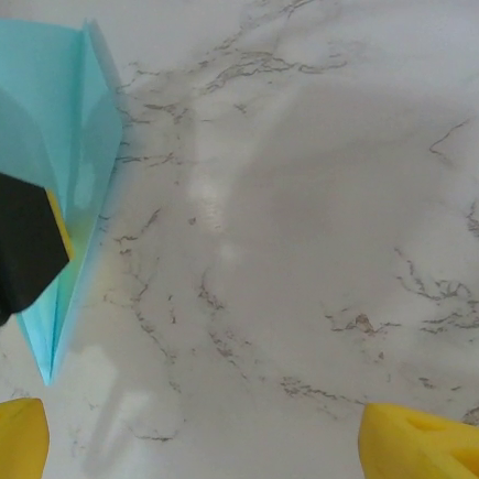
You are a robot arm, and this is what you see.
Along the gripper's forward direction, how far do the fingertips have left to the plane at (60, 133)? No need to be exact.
7 in.
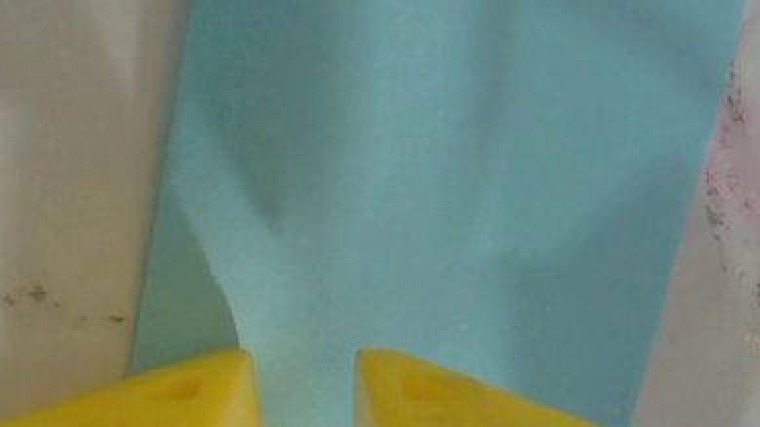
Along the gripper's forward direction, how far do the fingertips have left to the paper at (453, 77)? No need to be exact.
1 in.
